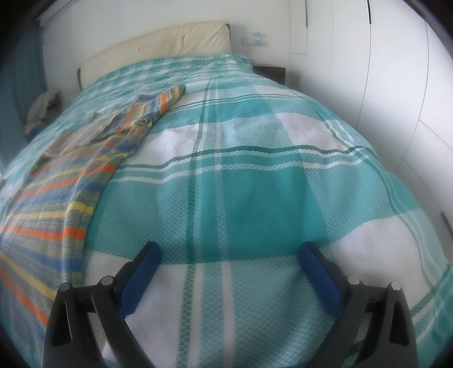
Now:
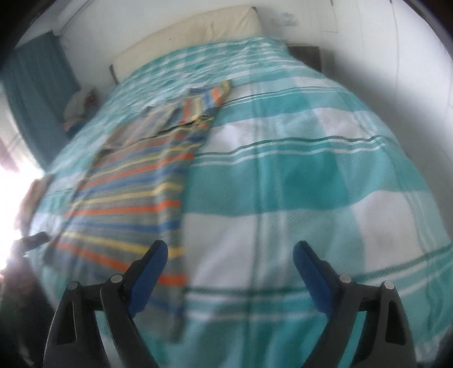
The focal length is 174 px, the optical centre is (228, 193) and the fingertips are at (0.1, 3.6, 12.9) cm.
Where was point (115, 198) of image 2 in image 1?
[35, 216]
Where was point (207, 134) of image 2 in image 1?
[140, 143]
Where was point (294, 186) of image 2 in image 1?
[246, 215]
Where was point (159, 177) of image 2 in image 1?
[73, 193]
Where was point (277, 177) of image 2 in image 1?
[218, 204]
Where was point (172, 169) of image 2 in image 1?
[87, 183]
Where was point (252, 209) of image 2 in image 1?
[180, 252]
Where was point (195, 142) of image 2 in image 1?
[124, 151]
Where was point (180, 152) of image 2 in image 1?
[103, 163]
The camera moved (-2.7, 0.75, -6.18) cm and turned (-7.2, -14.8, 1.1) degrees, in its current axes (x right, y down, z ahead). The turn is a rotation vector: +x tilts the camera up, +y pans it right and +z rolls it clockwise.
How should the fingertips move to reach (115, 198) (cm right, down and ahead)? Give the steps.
Match in image 1: (35, 216)
Lens distortion: too large to triangulate
Depth by eye ≈ 23.4 cm
Right of the camera ≈ -18.0 cm
Down from the camera ≈ 0.8 cm
Offset = (right, down, depth) - fingertips = (-18.0, 0.8, 23.4) - (0.1, 3.6, 12.9) = (-18.1, -2.8, 10.5) cm
Is that point where the fingertips would close? no
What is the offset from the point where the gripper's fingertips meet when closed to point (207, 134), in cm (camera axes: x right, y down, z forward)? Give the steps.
Match in image 1: (140, 143)
Lens distortion: too large to triangulate
Depth by eye ≈ 27.1 cm
Right of the camera ≈ -3.6 cm
Down from the camera ≈ -9.5 cm
Offset = (right, down, depth) - fingertips = (-3.6, -9.5, 27.1) - (0.1, 3.6, 12.9) = (-3.7, -13.1, 14.2) cm
Is that point where the fingertips would close? no
